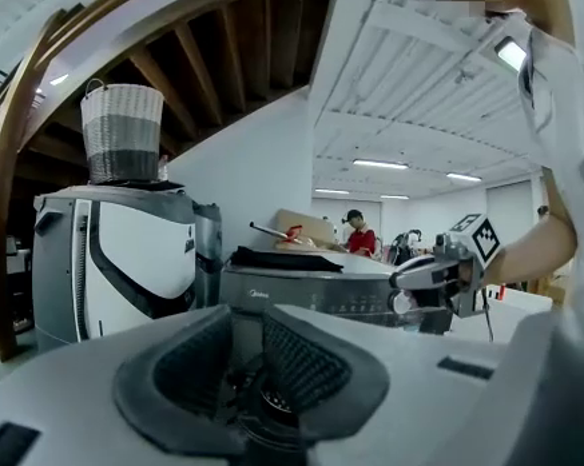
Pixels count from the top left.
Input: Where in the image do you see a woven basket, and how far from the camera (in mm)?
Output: (122, 132), 566mm
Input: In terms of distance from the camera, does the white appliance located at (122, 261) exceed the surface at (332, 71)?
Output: nope
